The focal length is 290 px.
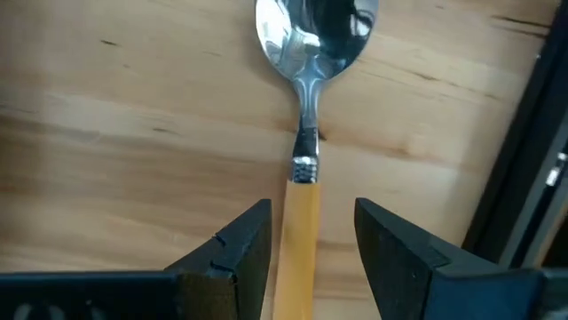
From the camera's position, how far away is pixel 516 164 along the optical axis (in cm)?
13.1

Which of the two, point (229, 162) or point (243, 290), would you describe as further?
point (229, 162)

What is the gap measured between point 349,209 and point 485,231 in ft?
0.229

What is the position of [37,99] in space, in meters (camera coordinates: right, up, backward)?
(-0.091, 0.023, -0.103)

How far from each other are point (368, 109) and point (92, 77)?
0.354ft

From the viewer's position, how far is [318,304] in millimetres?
144

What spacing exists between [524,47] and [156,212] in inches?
6.92

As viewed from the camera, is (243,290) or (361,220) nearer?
(243,290)

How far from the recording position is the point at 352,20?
0.103 m

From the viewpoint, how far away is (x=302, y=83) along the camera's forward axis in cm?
10.8

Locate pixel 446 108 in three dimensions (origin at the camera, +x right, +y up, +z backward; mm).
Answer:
(71, 23, -128)

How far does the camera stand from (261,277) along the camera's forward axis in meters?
0.083

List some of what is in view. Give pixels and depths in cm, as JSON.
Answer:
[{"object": "spoon", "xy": [306, 54], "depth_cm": 10.4}]

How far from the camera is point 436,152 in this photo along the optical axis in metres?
0.133

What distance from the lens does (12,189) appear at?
11.0cm

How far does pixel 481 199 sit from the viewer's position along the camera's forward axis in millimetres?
142

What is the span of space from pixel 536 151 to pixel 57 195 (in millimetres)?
202

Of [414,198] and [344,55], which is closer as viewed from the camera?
[344,55]
